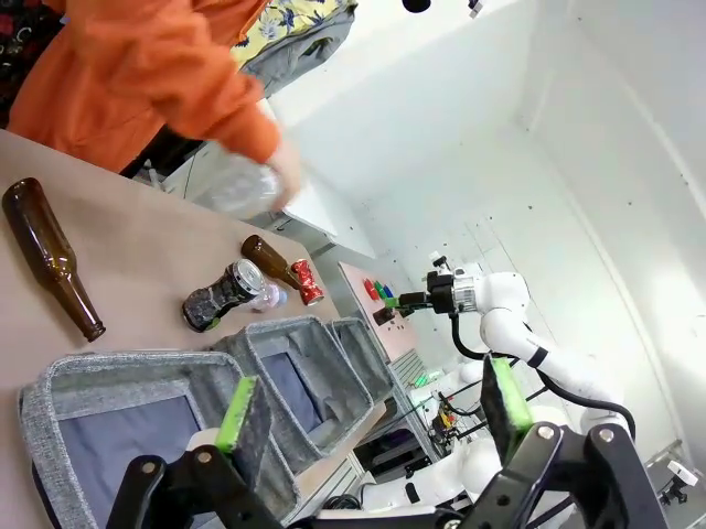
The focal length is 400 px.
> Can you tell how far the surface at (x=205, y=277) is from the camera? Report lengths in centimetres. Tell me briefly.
The camera depth at the surface at (x=205, y=277) is 68.1 cm.
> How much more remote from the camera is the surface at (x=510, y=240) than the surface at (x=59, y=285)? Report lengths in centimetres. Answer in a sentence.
Along the optical axis, the surface at (x=510, y=240) is offset behind the surface at (x=59, y=285) by 333.7 cm.
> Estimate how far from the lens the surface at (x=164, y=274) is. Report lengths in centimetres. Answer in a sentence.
Measured from the camera, the surface at (x=164, y=274) is 57.3 cm away.
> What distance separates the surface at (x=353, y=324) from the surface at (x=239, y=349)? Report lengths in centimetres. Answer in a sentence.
Between the surface at (x=353, y=324) and the surface at (x=239, y=349), the distance is 60.5 cm.
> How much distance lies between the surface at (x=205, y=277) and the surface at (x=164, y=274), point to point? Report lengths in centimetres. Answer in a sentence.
The surface at (x=205, y=277) and the surface at (x=164, y=274) sit about 11.2 cm from each other.
